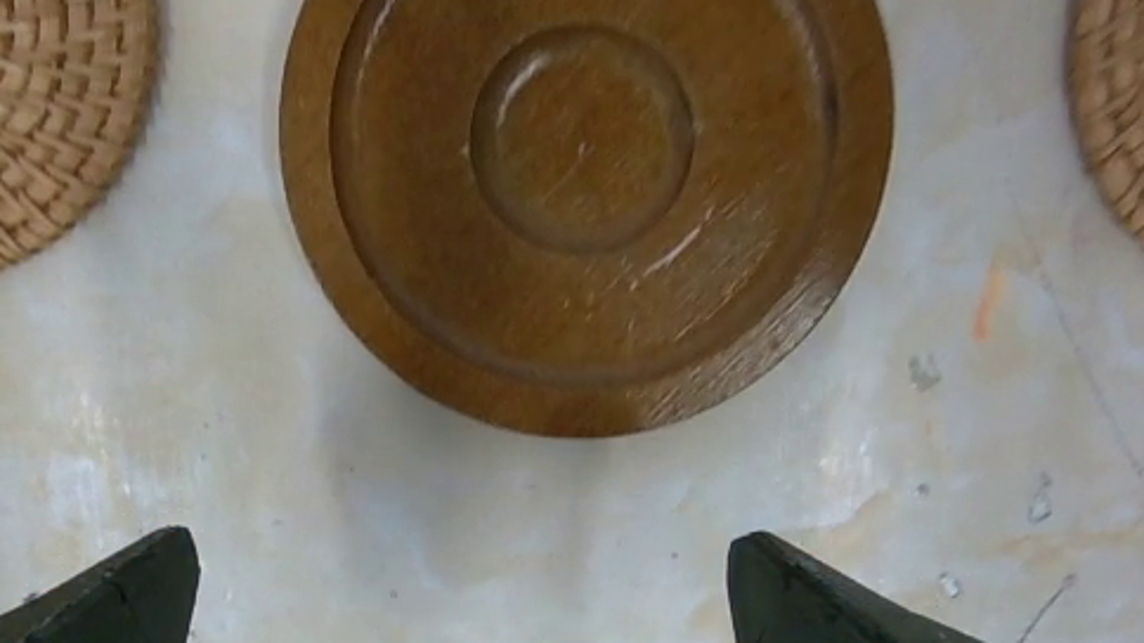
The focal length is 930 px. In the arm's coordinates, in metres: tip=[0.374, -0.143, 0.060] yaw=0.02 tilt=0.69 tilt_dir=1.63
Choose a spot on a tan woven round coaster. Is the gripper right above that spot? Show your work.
Tan woven round coaster: at (1135, 48)
Where the gripper would land: (471, 494)
Offset right in the image ≈ 0.120 m
Offset up in the image ≈ 0.085 m
Image right, in the arm's axes = (cos(yaw), sin(yaw)) = (cos(0.02), sin(0.02)) = (1.000, 0.020)
Image up, in the arm's axes = (-sin(yaw), cos(yaw)) = (-0.020, 1.000)
Move = offset right × image right + offset up × image up = 0.120 × (1.000, 0.020) + 0.085 × (-0.020, 1.000) = (0.118, 0.087) m
Goal = tip + move = (0.374, -0.143) + (0.118, 0.087) = (0.492, -0.056) m
Length of the move = √(0.118² + 0.087²) = 0.147 m
Lined up (within 0.02 m)? 0.147 ≥ 0.02, so no
